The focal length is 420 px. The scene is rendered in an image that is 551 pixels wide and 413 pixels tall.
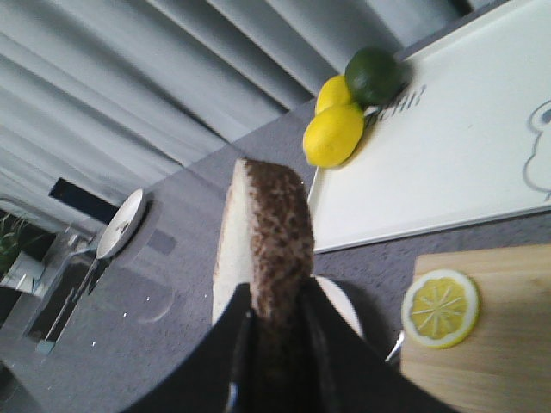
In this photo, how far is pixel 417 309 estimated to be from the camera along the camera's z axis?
1.028 ft

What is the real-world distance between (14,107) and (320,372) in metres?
1.285

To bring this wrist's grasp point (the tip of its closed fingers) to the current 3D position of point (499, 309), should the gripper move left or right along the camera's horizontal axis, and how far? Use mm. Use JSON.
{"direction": "right", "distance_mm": 143}

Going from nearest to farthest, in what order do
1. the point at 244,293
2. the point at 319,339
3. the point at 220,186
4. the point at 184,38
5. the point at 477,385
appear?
the point at 319,339 → the point at 244,293 → the point at 477,385 → the point at 184,38 → the point at 220,186

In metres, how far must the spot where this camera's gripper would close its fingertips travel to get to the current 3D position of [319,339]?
0.035

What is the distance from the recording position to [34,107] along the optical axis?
1088mm

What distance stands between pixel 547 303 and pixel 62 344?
113.1cm

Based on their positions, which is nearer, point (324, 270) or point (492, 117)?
point (492, 117)

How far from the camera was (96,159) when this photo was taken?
123.5cm

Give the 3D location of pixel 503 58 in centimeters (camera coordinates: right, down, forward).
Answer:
(22.5, -13.4, 41.7)

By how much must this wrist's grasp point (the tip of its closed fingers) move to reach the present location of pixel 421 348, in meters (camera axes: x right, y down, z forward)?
(0.101, 0.075, 0.183)

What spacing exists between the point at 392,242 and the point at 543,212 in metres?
0.123

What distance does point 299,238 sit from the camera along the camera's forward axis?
9.9cm

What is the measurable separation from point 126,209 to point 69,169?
299 millimetres

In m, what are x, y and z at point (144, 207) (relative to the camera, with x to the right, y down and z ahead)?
(-0.346, 0.030, 1.143)

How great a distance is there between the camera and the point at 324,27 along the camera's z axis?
60.3 centimetres

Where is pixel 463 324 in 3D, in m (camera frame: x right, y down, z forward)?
(0.126, 0.085, 0.283)

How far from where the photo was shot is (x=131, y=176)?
4.117 ft

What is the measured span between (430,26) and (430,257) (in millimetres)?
348

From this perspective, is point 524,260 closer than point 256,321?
No

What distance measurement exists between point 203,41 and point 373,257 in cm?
47.3

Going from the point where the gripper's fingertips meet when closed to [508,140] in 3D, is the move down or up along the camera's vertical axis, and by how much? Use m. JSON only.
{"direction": "up", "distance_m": 0.079}

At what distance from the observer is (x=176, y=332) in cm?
62.1

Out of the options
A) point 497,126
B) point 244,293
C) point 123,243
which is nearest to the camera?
point 244,293

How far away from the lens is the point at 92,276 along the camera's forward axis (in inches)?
48.42

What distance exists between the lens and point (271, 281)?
9.3cm
